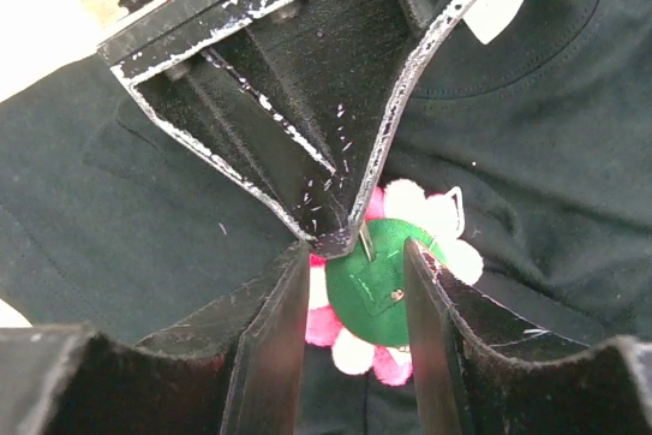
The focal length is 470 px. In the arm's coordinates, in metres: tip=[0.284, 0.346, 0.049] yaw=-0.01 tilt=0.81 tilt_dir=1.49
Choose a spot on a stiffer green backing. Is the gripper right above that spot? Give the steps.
Stiffer green backing: pixel (381, 285)
Spot straight below the gripper: (350, 235)
Offset right in the picture ≈ 0.009 m
Offset up in the picture ≈ -0.012 m
Picture right, in the arm's axes = (cos(yaw), sin(yaw)) = (cos(-0.01), sin(-0.01)) = (1.000, -0.010)
Picture up, in the arm's axes = (-sin(yaw), cos(yaw)) = (0.010, 1.000)
Move = offset right · picture right + offset up · picture up = 0.009 · (1.000, -0.010) + (-0.012) · (0.010, 1.000) = (0.009, -0.012) m
Target = tip + move = (0.284, 0.346) + (0.009, -0.012) = (0.293, 0.334) m
Length of the move = √(0.009² + (-0.012)²) = 0.015 m
Lined up (within 0.02 m)? 0.015 < 0.02, so yes
